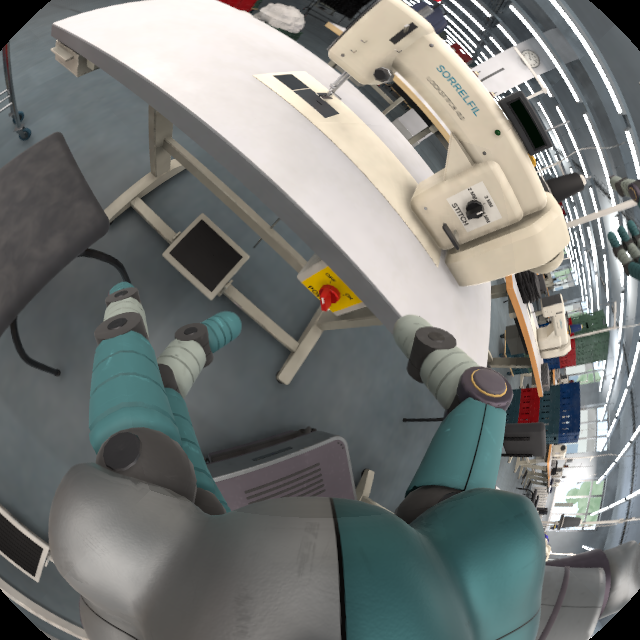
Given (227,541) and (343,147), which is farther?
(343,147)

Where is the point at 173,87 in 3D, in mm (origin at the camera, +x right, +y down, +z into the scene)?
(-197, -313, 193)

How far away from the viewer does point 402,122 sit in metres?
2.40

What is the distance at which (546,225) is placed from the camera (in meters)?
0.28

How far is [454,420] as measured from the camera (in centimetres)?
10.0

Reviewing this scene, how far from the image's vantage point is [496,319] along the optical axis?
3067mm

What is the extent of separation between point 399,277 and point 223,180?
3.585 feet

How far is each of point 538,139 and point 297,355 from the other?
102.6cm

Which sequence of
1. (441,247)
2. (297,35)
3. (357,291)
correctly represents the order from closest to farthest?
(357,291) < (441,247) < (297,35)

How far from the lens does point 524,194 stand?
0.933 ft

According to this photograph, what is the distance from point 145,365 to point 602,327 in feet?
12.47

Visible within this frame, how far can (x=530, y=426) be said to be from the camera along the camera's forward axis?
2.661ft

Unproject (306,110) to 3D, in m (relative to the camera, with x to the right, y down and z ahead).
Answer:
(-0.023, -0.358, 0.326)

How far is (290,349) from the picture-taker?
1047 millimetres

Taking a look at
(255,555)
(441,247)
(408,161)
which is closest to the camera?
(255,555)

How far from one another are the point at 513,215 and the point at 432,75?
26.4cm

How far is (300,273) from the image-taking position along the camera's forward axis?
392 millimetres

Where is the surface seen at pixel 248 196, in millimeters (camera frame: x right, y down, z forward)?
(-353, -609, 1107)

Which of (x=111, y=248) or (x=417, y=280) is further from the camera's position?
(x=111, y=248)

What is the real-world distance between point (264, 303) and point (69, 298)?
816 millimetres

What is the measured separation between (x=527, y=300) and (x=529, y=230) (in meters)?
1.14

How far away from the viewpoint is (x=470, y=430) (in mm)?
89

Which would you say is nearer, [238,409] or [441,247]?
[441,247]
